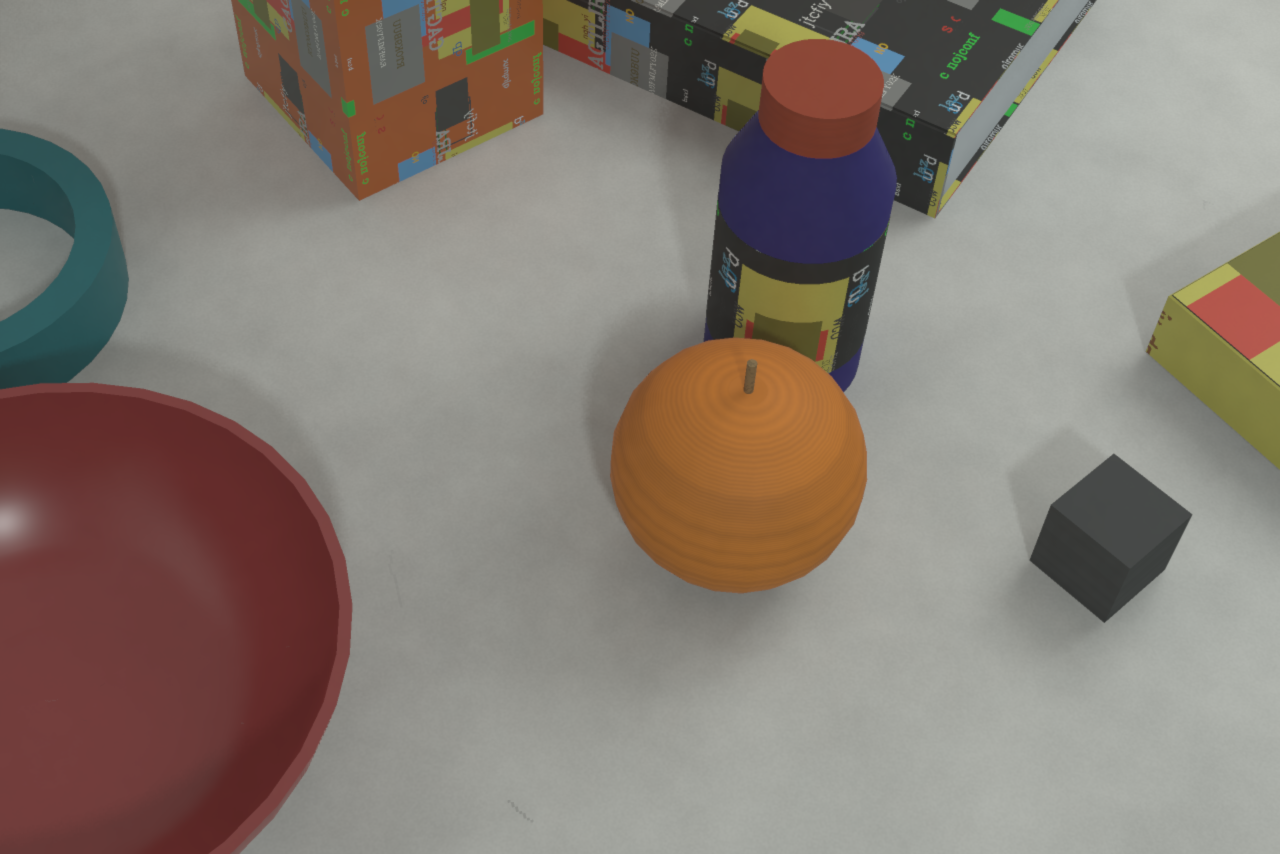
The photo places the block @ <1109, 537> at a depth of 43.8 cm.
The photo places the spot at <809, 393> at a depth of 42.3 cm.
The photo places the spot at <137, 363> at a depth of 49.5 cm.
The photo places the spot at <849, 713> at a depth of 43.4 cm.
The photo places the bottle @ <804, 209> at a depth of 43.4 cm.
The photo places the spot at <719, 323> at a depth of 48.1 cm.
In camera coordinates, the spot at <161, 20> has a depth of 58.9 cm.
Measured from the camera, the spot at <845, 725> is 43.2 cm away.
